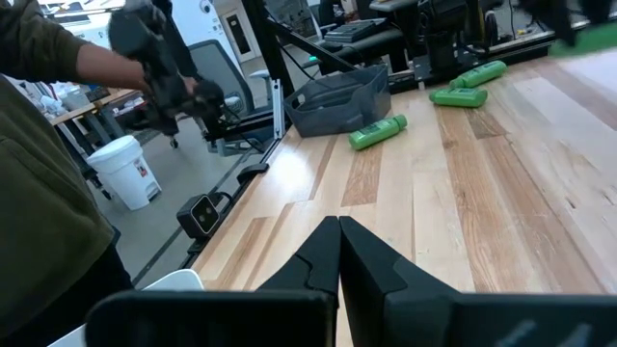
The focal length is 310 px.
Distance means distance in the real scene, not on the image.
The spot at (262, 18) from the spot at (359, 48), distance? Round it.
50 cm
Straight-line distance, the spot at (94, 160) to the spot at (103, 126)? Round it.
71 cm
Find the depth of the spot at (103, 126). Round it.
320 cm
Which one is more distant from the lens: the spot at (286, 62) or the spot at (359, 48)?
The spot at (359, 48)
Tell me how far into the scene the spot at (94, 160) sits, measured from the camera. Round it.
267 cm
